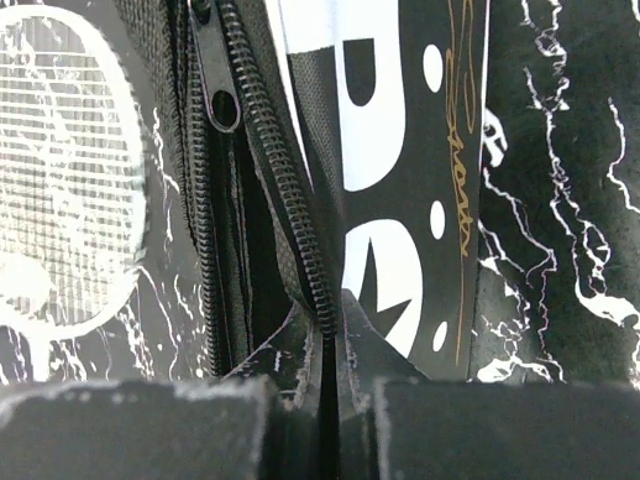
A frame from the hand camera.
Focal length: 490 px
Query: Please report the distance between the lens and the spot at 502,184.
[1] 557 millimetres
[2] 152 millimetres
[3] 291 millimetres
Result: 3
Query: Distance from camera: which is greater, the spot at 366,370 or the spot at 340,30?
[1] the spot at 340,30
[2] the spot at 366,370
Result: 1
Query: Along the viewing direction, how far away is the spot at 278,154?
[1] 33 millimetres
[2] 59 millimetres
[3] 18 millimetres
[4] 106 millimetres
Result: 4
